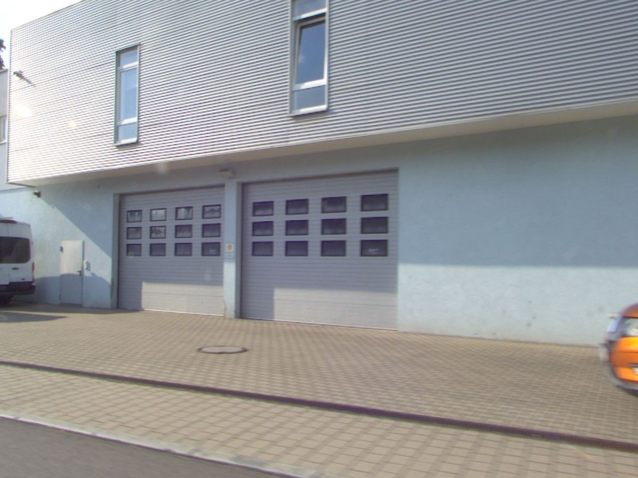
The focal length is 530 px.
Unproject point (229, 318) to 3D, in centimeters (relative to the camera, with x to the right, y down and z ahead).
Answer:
(-232, 198, 1356)

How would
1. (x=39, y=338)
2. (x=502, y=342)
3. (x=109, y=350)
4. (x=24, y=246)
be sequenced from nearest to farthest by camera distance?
(x=109, y=350)
(x=39, y=338)
(x=502, y=342)
(x=24, y=246)

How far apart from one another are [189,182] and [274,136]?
3766mm

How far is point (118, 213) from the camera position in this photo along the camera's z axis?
16.5 m

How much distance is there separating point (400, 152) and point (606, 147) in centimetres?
385

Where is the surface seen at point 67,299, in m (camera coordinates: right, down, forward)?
(-8.42, 1.93, 17.24)

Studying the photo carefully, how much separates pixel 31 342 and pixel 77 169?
7956 millimetres

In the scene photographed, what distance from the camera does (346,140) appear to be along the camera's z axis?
11.8 metres

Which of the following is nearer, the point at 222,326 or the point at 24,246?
the point at 222,326

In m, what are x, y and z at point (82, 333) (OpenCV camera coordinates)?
(-4.69, 1.80, 10.21)

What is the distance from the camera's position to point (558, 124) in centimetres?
1043

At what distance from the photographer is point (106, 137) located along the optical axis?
15.1 metres

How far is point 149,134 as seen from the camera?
1427 centimetres

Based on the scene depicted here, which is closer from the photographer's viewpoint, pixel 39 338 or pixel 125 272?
pixel 39 338

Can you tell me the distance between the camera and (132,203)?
16.4m

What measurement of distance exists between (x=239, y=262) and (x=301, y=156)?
10.4 feet

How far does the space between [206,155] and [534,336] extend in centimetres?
837

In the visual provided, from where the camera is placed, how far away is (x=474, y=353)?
8.88 metres

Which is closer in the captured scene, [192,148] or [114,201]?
[192,148]

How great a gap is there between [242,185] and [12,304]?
8943mm

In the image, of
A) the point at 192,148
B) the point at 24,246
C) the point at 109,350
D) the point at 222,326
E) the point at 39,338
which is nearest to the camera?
the point at 109,350

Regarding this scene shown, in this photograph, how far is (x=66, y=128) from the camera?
16.1 m

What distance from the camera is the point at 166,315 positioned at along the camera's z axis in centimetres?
1400
